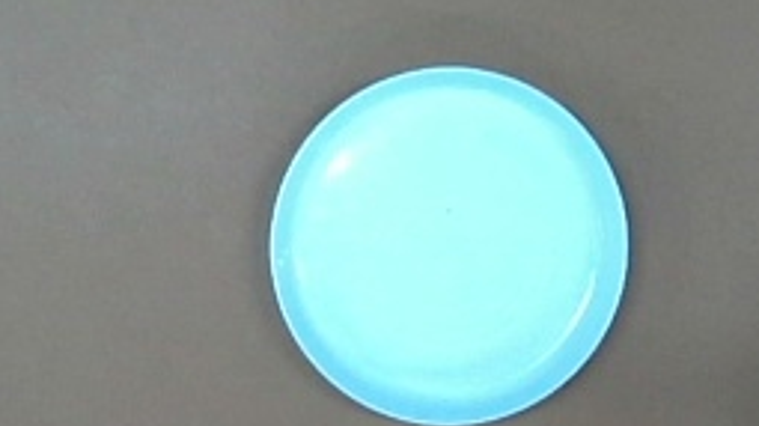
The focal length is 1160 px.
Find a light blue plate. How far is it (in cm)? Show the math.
Position in the image: (450, 215)
Opposite edges: (272, 247), (626, 247)
Size in pixels = 626 - 272 = 354 px
Real size ~ 18.4 cm
Depth = focal length * real size / size in pixels = 1160 * 18.4 / 354 = 60.3 cm
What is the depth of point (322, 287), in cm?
61.5
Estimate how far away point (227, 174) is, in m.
0.615
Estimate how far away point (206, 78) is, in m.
0.609
